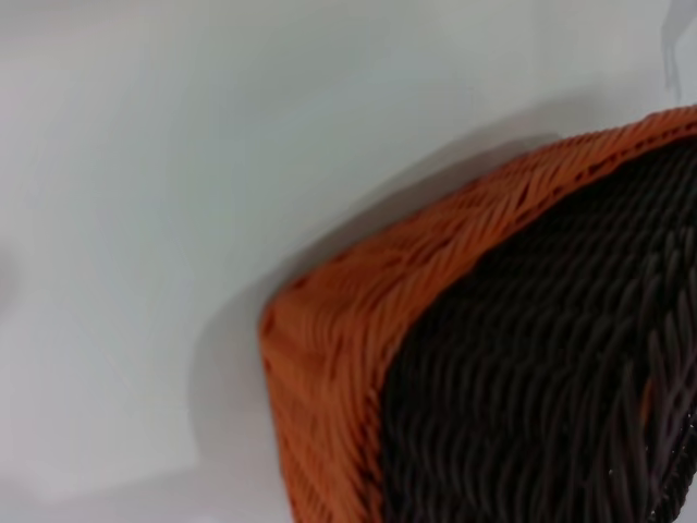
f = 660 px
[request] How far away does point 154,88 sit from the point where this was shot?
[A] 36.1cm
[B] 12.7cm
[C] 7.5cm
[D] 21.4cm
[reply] [D]
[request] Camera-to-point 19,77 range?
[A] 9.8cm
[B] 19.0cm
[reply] [B]
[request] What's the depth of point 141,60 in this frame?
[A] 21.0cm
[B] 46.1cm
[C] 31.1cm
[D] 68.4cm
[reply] [A]
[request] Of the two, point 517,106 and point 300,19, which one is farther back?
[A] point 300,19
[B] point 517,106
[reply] [B]
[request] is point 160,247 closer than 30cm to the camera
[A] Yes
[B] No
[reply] [A]
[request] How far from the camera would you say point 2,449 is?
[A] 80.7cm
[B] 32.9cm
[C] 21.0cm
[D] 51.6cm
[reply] [C]
